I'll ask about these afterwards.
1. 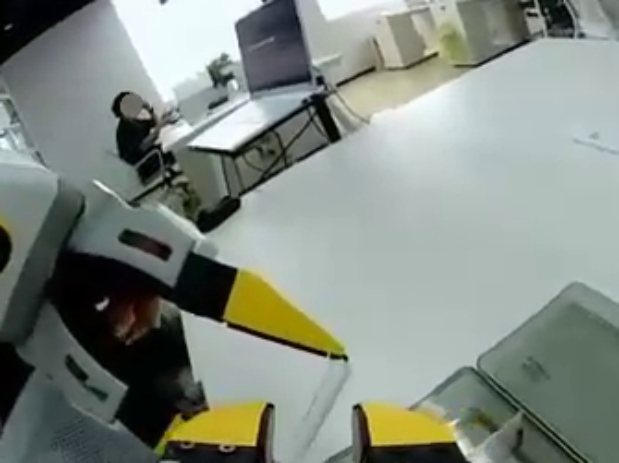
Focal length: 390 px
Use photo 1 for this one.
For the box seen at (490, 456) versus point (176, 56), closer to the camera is the box seen at (490, 456).
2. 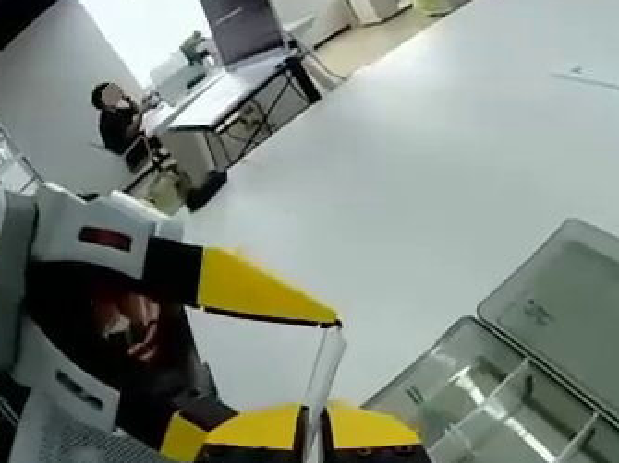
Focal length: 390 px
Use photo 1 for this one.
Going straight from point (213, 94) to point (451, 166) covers 2.374 meters.
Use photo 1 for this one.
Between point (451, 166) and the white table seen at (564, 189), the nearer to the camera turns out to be the white table seen at (564, 189).
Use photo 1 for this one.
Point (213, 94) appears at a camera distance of 2.568 meters.
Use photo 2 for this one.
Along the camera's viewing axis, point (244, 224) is 0.570 meters out.
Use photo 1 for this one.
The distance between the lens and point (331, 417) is 0.289 meters.
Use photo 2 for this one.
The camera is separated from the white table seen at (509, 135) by 0.401 meters.
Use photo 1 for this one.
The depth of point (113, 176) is 3.771 meters.
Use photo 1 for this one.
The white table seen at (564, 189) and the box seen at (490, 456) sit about 0.331 meters from each other.
